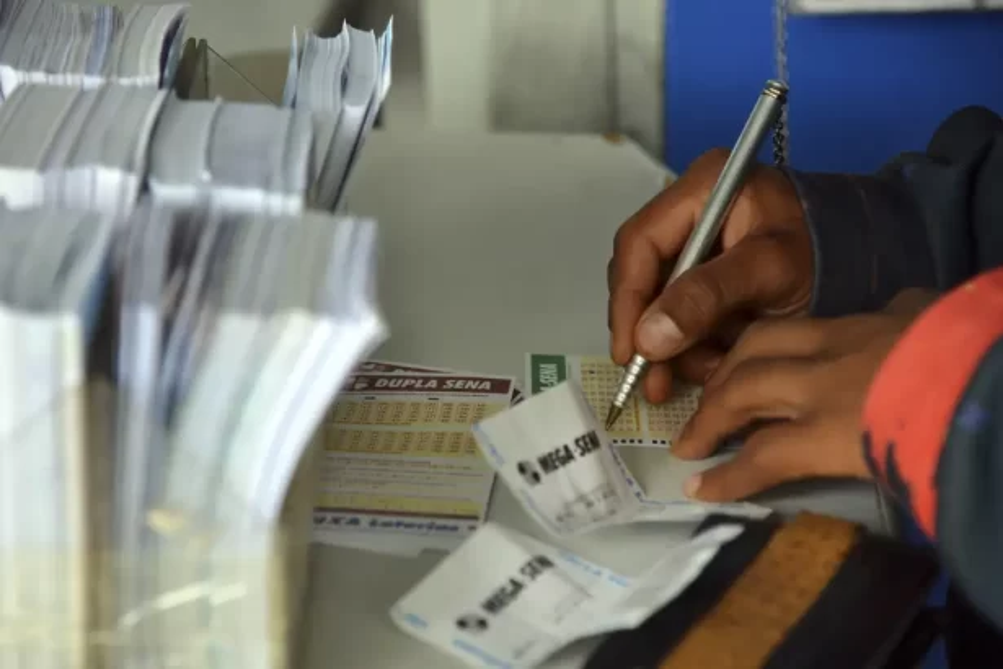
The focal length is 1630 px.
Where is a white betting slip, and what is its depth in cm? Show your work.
Location: (581, 469)
Edge pixels: (477, 426), (764, 514)
Apparent size = √((764 − 477)² + (514 − 426)²) = 300 px
True size ≈ 10.4 cm
Distance = focal length × true size ÷ apparent size = 1630 × 10.4 ÷ 300 = 56.5 cm
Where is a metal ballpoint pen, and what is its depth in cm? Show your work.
Location: (711, 217)
Edge pixels: (607, 426), (780, 84)
Apparent size = √((780 − 607)² + (426 − 84)²) = 383 px
True size ≈ 15.2 cm
Distance = focal length × true size ÷ apparent size = 1630 × 15.2 ÷ 383 = 64.7 cm
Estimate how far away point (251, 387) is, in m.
0.419
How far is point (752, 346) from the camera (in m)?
0.590
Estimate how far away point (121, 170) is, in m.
0.452
